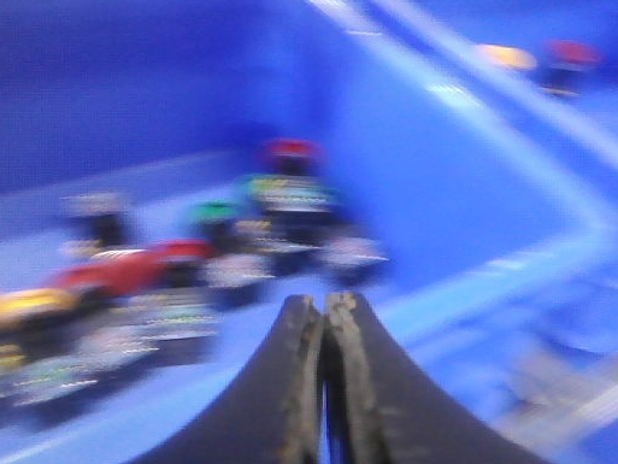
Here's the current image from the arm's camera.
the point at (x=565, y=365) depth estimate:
38.2 cm.
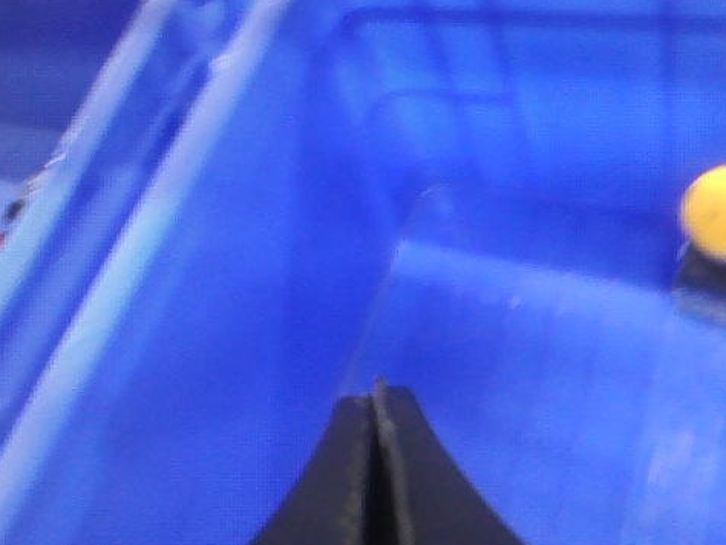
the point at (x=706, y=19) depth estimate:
24.1 cm.
